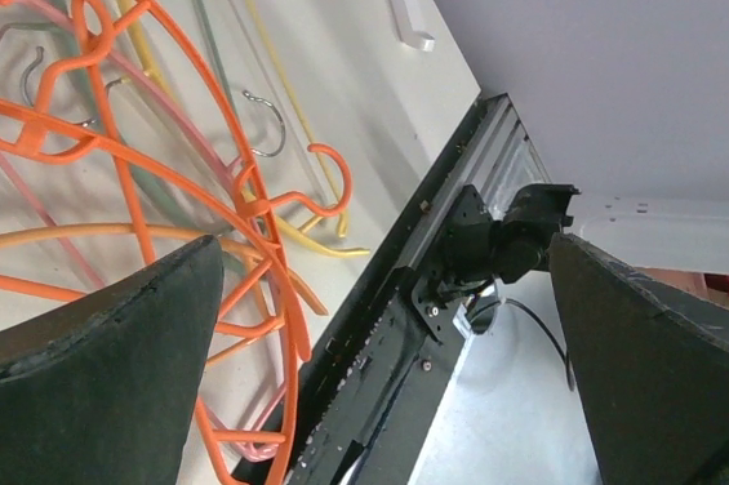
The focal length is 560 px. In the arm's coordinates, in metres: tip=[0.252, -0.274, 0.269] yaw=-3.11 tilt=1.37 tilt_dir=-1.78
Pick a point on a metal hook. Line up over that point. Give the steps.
Metal hook: pixel (254, 98)
Where the gripper would land: (39, 324)
Error right in the picture ≈ 0.115 m
Error up in the picture ≈ 0.185 m
Picture right, in the arm's axes = (cos(yaw), sin(yaw)) = (cos(-3.11), sin(-3.11)) = (-1.000, -0.032)
Picture up, in the arm's axes = (-sin(yaw), cos(yaw)) = (0.032, -1.000)
Move = error right * picture right + error up * picture up = 0.115 * (-1.000, -0.032) + 0.185 * (0.032, -1.000) = (-0.109, -0.189) m
New position = tip + move = (0.252, -0.274) + (-0.109, -0.189) = (0.143, -0.463) m
Length of the move = sqrt((-0.109)^2 + (-0.189)^2) = 0.218 m
Lined up already (within 0.02 m)? 0.218 >= 0.02, so no
